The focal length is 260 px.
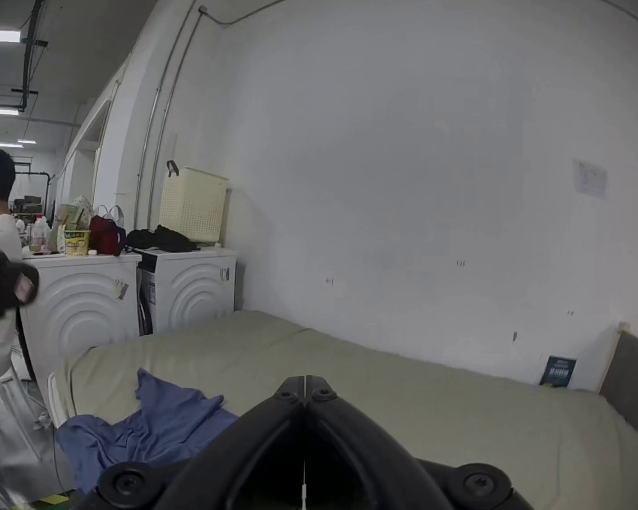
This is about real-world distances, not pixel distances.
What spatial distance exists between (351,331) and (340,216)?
2.008 ft

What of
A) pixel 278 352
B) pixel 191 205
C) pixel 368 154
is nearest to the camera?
pixel 278 352

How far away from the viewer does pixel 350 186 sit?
1.32 m

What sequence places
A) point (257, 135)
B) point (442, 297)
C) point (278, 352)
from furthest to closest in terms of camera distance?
point (257, 135), point (442, 297), point (278, 352)

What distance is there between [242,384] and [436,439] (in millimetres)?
604

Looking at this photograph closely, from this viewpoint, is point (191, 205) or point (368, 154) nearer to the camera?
point (368, 154)

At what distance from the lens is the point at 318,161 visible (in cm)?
141.4

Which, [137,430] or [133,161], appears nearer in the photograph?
[137,430]

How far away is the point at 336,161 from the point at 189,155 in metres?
1.45

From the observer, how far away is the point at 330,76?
4.499 ft

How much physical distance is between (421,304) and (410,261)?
0.21m

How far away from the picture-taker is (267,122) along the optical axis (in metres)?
1.60

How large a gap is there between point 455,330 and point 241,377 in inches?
37.38

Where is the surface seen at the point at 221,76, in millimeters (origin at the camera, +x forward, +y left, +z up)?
(1879, 862, 1661)

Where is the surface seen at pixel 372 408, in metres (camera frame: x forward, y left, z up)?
(0.671, -0.168, -0.459)

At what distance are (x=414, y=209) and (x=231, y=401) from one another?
1095 mm

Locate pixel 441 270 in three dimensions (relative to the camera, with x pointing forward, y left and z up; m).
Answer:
(1.101, -0.568, -0.064)

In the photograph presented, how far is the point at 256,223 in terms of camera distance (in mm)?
1638

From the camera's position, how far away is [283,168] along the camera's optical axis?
153.2cm

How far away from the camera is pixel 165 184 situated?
143.3 cm

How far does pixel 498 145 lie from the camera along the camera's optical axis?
3.143 feet

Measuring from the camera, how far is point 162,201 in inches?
56.70
